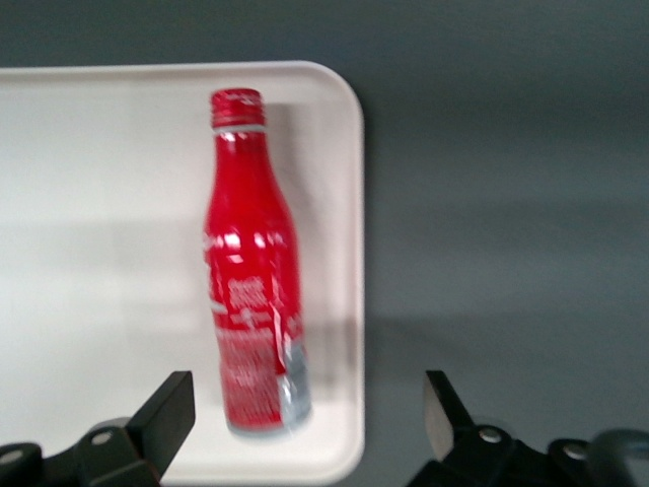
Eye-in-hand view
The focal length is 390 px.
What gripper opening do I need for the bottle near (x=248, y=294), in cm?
4.6 cm or so.

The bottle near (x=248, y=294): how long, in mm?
Probably 181 mm.

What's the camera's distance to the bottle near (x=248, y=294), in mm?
Approximately 195 mm.

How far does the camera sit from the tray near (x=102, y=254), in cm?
24.9 cm.

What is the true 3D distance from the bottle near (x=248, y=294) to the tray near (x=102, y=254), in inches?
Best guess: 4.7 in.

